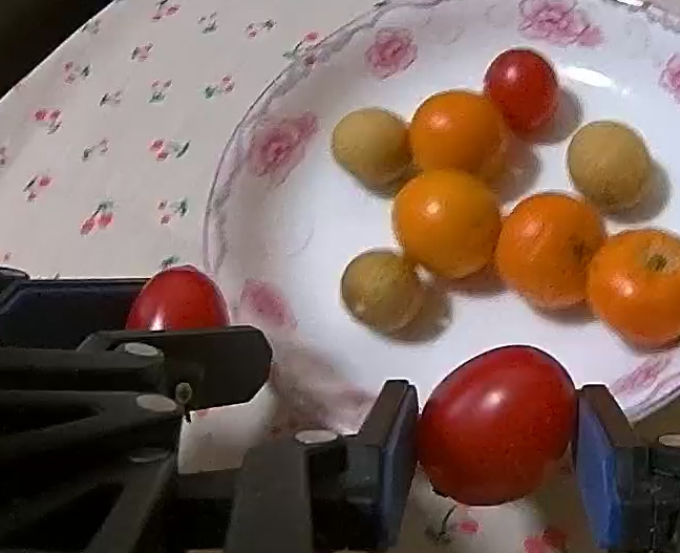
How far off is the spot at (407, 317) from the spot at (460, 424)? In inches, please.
Approximately 4.0 inches.

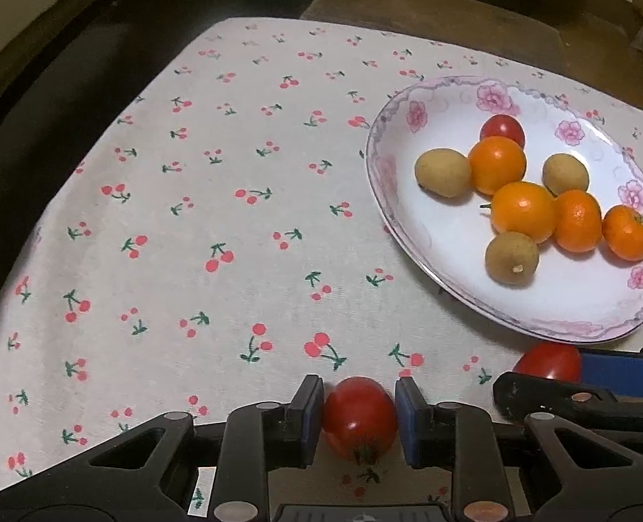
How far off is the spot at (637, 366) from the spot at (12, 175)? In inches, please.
Approximately 13.2 inches.

